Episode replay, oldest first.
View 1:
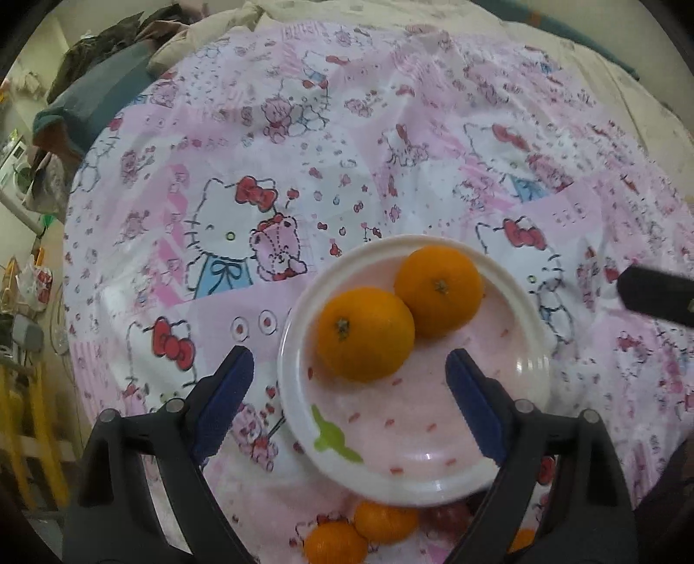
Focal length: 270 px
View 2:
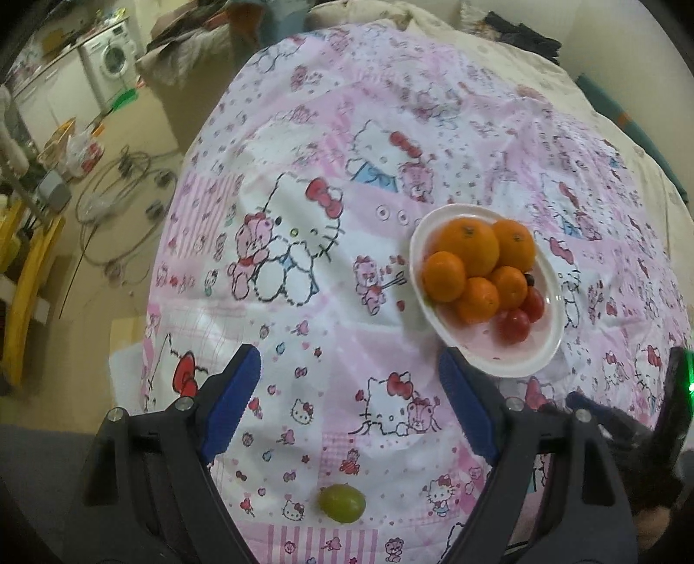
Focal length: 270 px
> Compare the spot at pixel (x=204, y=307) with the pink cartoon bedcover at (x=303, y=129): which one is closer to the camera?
the spot at pixel (x=204, y=307)
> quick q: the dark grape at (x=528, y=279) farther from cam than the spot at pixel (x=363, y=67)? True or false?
false
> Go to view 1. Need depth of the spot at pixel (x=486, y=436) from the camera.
6.6 cm
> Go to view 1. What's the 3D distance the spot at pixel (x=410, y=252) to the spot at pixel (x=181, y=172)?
25.5 cm
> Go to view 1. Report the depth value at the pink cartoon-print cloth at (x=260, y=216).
22.7 cm
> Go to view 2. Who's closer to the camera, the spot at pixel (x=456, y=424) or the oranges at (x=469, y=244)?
the spot at pixel (x=456, y=424)
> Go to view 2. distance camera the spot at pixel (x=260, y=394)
17.1 cm
